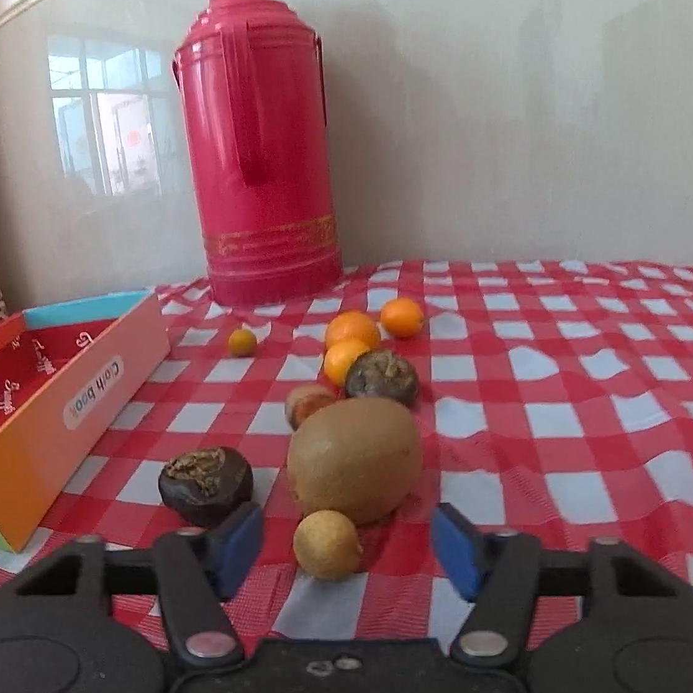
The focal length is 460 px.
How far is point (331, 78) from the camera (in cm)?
45.2
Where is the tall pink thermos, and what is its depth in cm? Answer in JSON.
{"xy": [264, 143], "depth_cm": 36.7}
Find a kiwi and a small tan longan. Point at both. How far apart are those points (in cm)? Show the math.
Kiwi: pixel (355, 459), depth ≈ 17.6 cm
Small tan longan: pixel (327, 544), depth ≈ 16.1 cm
Difference in the image plane ≈ 3.1 cm
Depth difference = 17.6 − 16.1 = 1.5 cm
Distance = √(difference in the image plane² + depth difference²) = √(3.1² + 1.5²) = 3.4 cm
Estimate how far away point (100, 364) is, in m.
0.273
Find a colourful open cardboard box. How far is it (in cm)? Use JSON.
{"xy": [19, 472], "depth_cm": 19.3}
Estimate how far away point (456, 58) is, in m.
0.420
